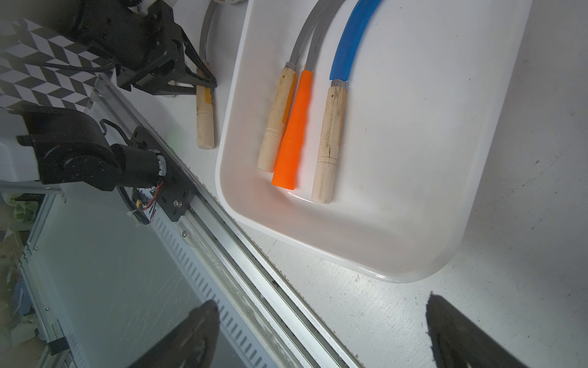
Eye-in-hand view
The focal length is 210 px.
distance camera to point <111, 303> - 0.398 metres
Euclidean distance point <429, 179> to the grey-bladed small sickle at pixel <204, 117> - 0.315 metres
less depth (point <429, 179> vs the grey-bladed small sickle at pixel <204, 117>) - point <429, 179>
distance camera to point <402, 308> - 0.219 metres
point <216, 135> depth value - 0.324 metres
